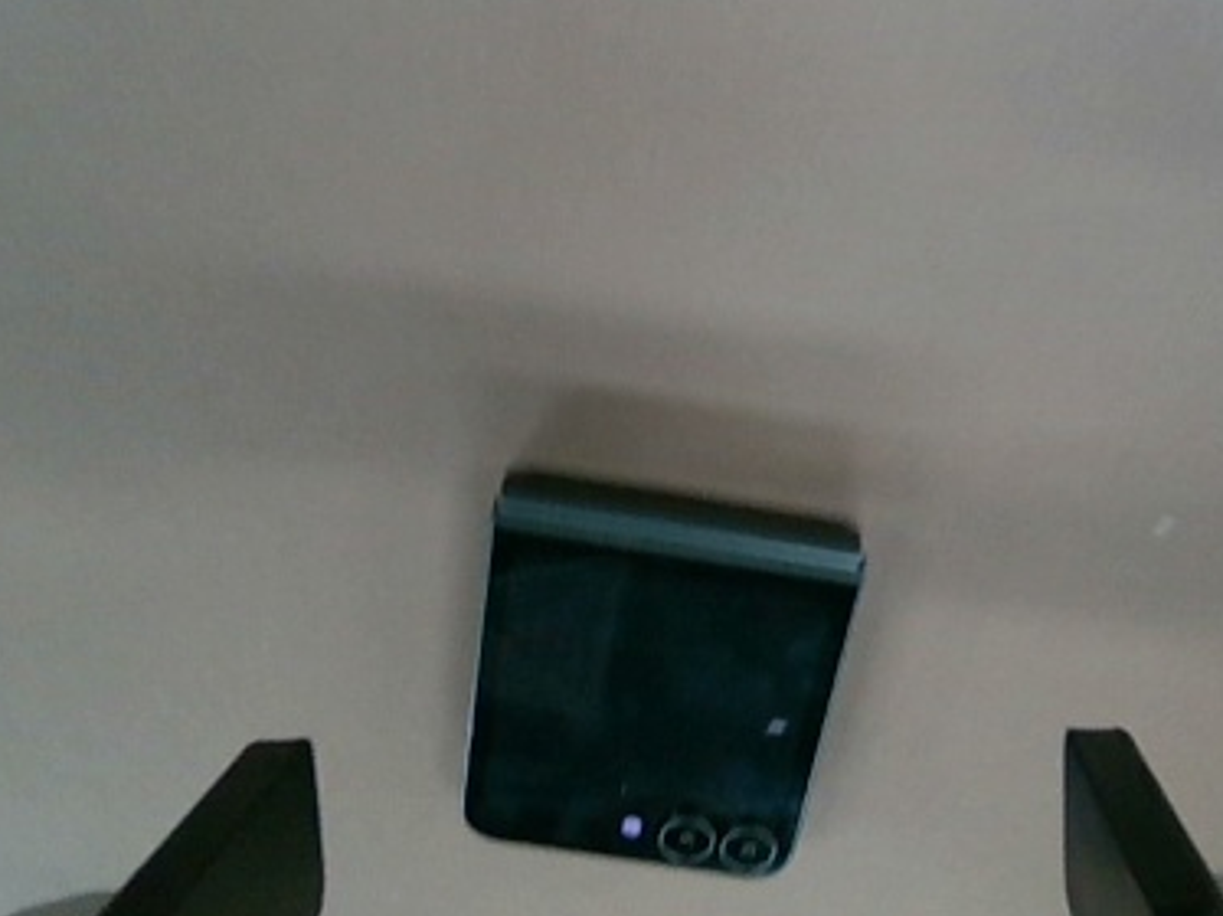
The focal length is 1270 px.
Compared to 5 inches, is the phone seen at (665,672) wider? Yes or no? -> No
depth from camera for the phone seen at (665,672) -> I'd say 9.6 inches.
